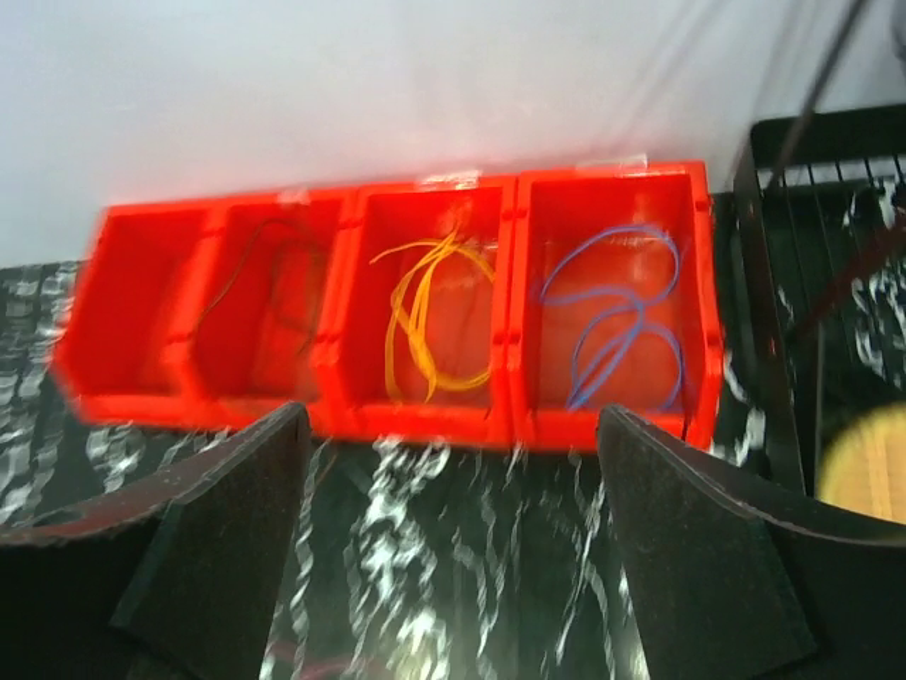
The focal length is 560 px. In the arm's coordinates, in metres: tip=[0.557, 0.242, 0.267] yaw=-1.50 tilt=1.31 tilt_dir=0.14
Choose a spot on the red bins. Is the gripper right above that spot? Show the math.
Red bins: pixel (426, 417)
Going straight down, the gripper lands at: (556, 524)
Gap right in the image: about -0.074 m
Gap up in the image: about 0.066 m
Image right, in the arm's axes = (cos(yaw), sin(yaw)) = (cos(-1.50), sin(-1.50)) = (0.071, -0.997)
Image up, in the arm's axes = (-sin(yaw), cos(yaw)) = (0.997, 0.071)
Move = gap right * image right + gap up * image up = -0.074 * (0.071, -0.997) + 0.066 * (0.997, 0.071) = (0.061, 0.078) m
Goal = tip + move = (0.557, 0.242) + (0.061, 0.078) = (0.618, 0.320) m
Length of the move = sqrt(0.061^2 + 0.078^2) = 0.099 m
Lined up (within 0.02 m)? 0.099 >= 0.02, so no
